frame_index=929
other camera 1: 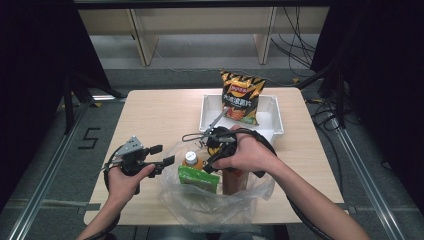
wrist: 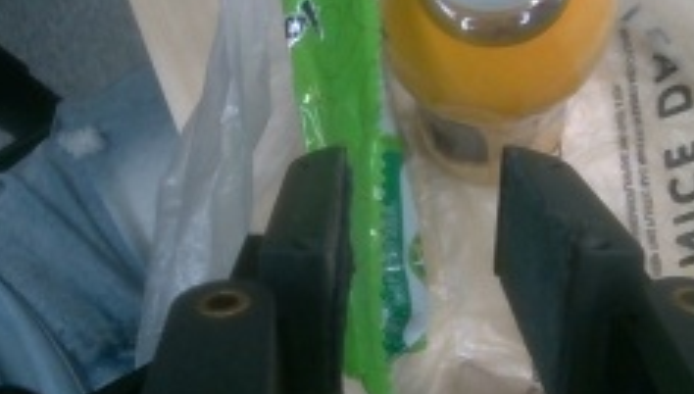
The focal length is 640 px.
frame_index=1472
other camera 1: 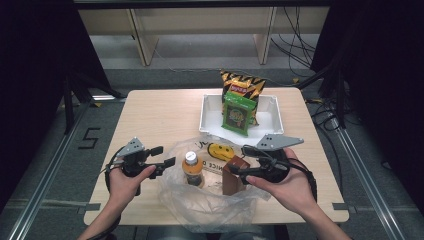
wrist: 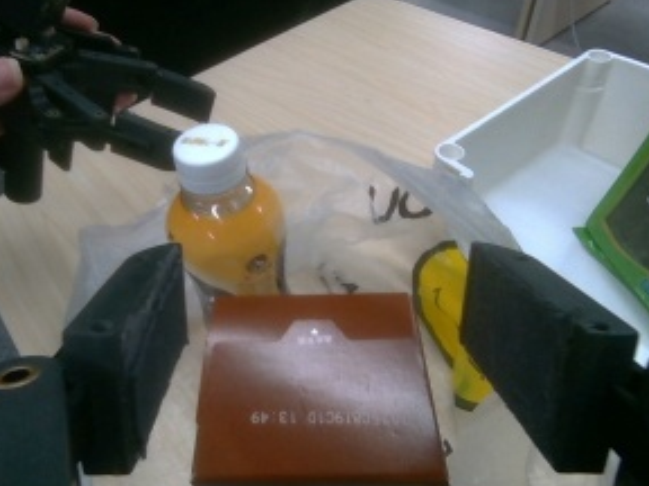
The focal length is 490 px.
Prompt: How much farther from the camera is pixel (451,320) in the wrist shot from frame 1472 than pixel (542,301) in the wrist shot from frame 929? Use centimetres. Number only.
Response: 23.6

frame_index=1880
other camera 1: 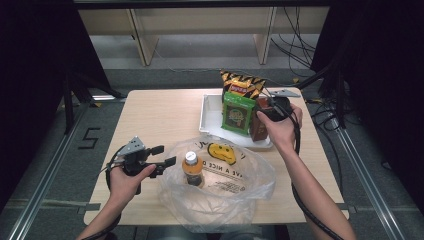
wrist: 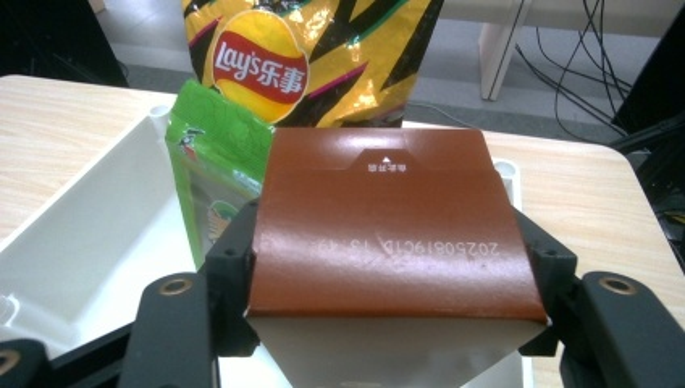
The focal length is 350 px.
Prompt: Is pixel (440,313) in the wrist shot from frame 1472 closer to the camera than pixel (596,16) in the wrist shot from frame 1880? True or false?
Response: True.

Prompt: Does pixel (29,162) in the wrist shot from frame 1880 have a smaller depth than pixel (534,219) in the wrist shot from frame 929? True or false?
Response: False.

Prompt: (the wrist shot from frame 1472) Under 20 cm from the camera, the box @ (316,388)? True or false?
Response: True.

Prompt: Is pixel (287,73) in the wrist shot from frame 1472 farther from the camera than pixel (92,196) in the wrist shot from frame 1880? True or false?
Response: True.

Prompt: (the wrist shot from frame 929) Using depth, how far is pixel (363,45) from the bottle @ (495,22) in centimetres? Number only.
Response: 2.8

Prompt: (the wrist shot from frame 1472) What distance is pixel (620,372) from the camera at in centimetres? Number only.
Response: 7.6

